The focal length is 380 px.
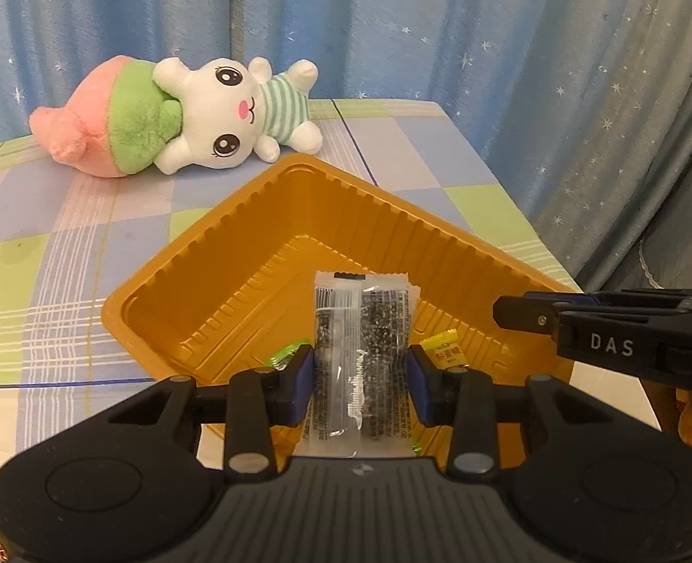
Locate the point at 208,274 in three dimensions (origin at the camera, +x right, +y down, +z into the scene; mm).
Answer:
(-101, -4, 271)

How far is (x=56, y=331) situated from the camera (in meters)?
0.260

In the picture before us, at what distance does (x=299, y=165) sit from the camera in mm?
311

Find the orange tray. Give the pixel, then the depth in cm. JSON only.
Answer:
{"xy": [249, 243], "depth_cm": 30.0}

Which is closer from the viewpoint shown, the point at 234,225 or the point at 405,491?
the point at 405,491

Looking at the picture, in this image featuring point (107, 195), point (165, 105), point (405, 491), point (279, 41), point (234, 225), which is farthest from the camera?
point (279, 41)

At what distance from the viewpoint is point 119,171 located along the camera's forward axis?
0.345 m

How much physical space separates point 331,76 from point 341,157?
255mm

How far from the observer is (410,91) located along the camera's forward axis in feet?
1.925

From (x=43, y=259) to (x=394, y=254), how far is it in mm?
348

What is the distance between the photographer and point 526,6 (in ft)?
1.733

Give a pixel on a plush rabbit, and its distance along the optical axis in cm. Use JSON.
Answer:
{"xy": [192, 125], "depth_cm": 35.0}

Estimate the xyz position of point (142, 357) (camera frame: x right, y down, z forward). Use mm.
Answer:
(-115, 44, 193)

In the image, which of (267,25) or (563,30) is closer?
(267,25)

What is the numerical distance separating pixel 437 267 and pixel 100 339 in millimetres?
278

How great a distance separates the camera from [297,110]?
40.7cm

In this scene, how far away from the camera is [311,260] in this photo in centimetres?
33.0

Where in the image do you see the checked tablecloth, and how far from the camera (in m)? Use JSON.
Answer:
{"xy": [38, 223], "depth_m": 0.328}

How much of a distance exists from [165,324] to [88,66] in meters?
0.526

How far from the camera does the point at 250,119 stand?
369mm
